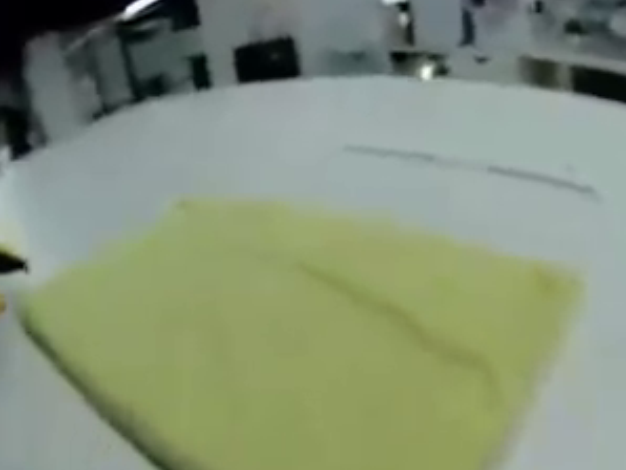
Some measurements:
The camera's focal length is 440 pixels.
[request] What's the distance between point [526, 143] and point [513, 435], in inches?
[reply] 16.9
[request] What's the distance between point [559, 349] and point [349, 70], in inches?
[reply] 113.7
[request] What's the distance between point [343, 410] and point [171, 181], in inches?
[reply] 17.2
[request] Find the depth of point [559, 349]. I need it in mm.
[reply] 185
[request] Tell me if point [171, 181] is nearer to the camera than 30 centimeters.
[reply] no
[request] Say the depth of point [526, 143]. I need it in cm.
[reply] 48.6
